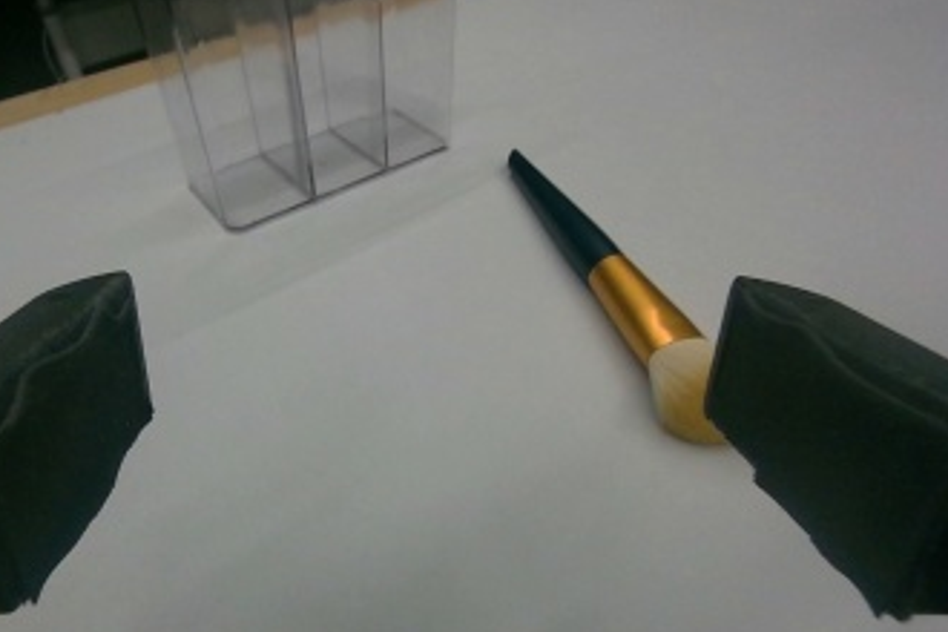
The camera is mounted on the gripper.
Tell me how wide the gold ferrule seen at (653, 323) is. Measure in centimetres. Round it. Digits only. 2
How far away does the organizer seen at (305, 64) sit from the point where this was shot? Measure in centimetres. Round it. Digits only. 25
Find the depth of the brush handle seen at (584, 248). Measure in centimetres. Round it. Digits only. 24
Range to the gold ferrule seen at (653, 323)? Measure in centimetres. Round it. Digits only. 21
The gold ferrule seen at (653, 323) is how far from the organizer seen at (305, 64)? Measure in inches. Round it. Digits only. 7
